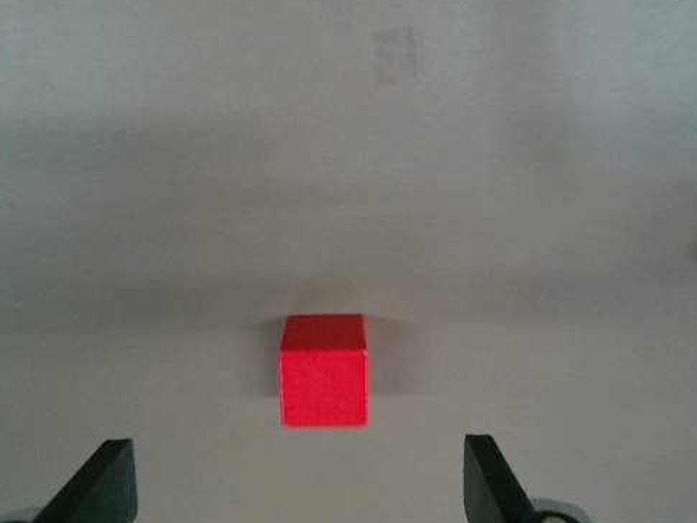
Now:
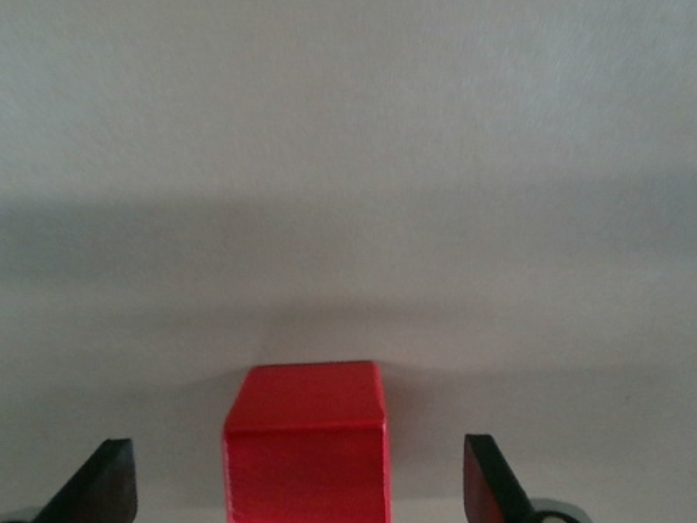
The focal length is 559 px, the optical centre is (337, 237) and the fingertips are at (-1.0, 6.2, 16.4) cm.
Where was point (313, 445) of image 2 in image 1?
[328, 362]
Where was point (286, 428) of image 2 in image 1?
[313, 352]
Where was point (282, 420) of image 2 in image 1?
[310, 347]
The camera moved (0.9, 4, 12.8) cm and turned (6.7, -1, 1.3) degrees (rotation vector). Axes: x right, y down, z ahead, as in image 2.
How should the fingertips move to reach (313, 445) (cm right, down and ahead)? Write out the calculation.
Same point in image 1: (328, 362)
Lens distortion: small
With the camera's turn undone = (328, 362) rotated by (-6.7, 1, -1.3) degrees = (341, 433)
Parallax in x = 341 - 313 = 28 px
Pixels from centre = 341 - 337 = 4 px
Depth = (focal length * move right - pixels from centre * move ahead) / parallax = (559 * 0.9 - 4 * 12.8) / 28 = (503.1 - 51.2) / 28 = 451.9 / 28 = 16.1 cm
Right of the camera = (x - centre x) * depth / focal length = (313 - 337) * 16.1 / 559 = -0.7 cm
Down from the camera = (y - centre y) * depth / focal length = (445 - 237) * 16.1 / 559 = 6.0 cm
Offset = (right, down, depth) - fingertips = (-0.7, 6.0, 16.1) - (-1.0, 6.2, 16.4) = (0.3, -0.2, -0.3) cm
If I closed now, would that point be between the fingertips? yes
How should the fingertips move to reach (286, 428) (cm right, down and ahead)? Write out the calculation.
Same point in image 1: (313, 352)
Lens distortion: small
With the camera's turn undone = (313, 352) rotated by (-6.7, 1, -1.3) degrees = (326, 422)
Parallax in x = 326 - 286 = 40 px
Pixels from centre = 326 - 337 = -11 px
Depth = (focal length * move right - pixels from centre * move ahead) / parallax = (559 * 0.9 - (-11) * 12.8) / 40 = (503.1 - (-140.8)) / 40 = 643.9 / 40 = 16.1 cm
Right of the camera = (x - centre x) * depth / focal length = (286 - 337) * 16.1 / 559 = -1.5 cm
Down from the camera = (y - centre y) * depth / focal length = (428 - 237) * 16.1 / 559 = 5.5 cm
Offset = (right, down, depth) - fingertips = (-1.5, 5.5, 16.1) - (-1.0, 6.2, 16.4) = (-0.5, -0.7, -0.3) cm
If I closed now, would that point be between the fingertips? yes
